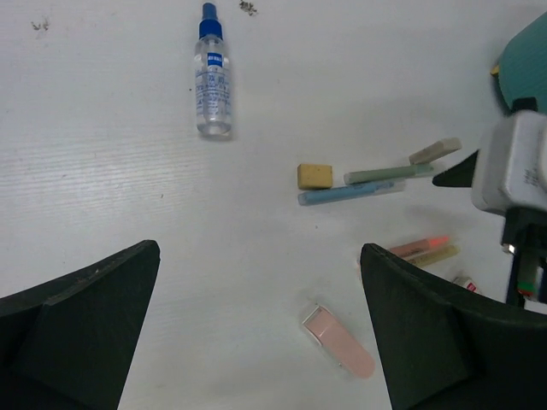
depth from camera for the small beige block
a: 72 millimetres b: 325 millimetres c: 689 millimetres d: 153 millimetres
b

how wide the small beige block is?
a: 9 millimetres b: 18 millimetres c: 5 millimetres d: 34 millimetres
d

